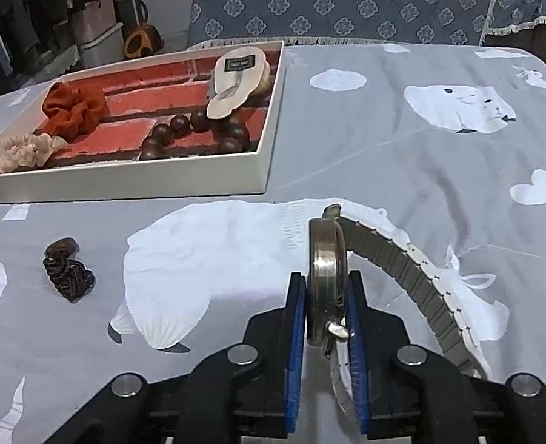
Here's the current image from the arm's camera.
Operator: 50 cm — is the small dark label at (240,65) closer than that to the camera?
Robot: Yes
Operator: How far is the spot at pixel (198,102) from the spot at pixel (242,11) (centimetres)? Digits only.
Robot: 116.4
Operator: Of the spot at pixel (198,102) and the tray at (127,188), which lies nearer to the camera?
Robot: tray at (127,188)
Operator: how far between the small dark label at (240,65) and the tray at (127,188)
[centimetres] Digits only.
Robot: 17.4
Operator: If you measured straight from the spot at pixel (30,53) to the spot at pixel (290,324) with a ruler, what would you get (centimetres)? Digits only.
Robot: 221.3
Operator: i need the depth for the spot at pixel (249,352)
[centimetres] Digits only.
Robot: 7.8
